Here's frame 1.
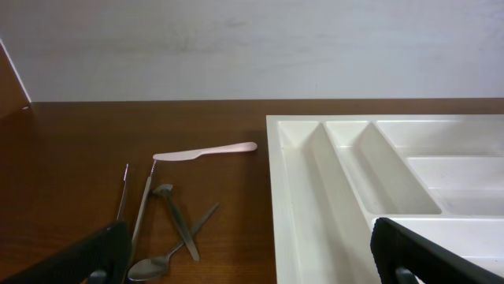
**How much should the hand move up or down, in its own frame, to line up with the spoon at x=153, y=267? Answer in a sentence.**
Seen from the wrist camera, the spoon at x=153, y=267 sits off the gripper axis vertically, at 15.7 centimeters down.

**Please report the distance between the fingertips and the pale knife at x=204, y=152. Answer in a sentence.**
The gap from the gripper tips to the pale knife at x=204, y=152 is around 34.6 centimeters.

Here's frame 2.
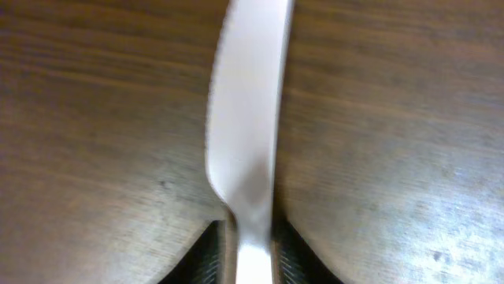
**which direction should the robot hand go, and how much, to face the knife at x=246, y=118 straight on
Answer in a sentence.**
Aiming the tool tip at the knife at x=246, y=118 without moving forward requires 0.1 centimeters left and 4.4 centimeters up.

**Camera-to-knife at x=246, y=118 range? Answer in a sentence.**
The knife at x=246, y=118 sits 7.9 centimeters from the camera.

